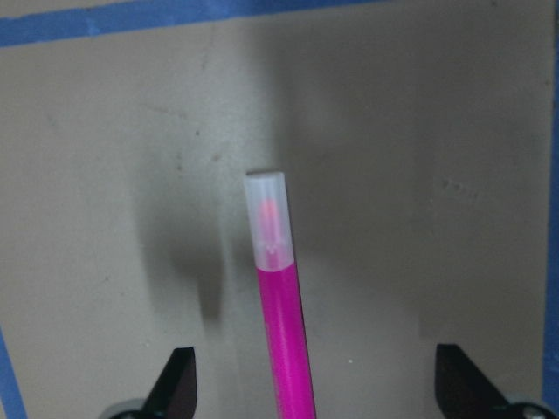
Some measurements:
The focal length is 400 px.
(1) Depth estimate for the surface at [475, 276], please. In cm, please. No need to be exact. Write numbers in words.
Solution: Seventeen centimetres
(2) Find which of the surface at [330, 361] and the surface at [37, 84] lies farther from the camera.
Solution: The surface at [330, 361]
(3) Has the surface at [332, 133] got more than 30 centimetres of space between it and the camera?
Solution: No
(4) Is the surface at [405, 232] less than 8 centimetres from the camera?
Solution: No
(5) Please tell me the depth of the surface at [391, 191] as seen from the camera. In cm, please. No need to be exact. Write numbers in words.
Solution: Sixteen centimetres
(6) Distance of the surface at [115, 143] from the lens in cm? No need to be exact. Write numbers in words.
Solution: Sixteen centimetres
